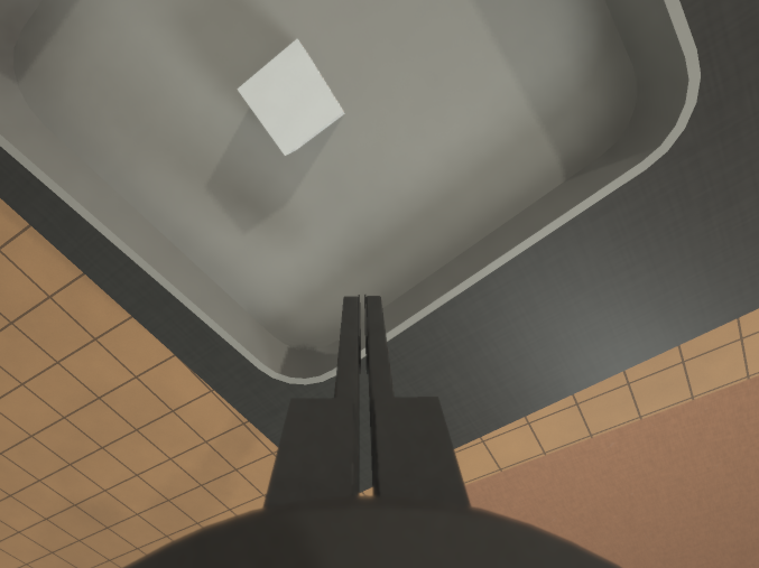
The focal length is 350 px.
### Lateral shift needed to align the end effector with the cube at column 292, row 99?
left by 1.0 inches

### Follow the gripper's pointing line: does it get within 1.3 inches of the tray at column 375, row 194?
no

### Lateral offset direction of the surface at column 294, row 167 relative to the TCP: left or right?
left

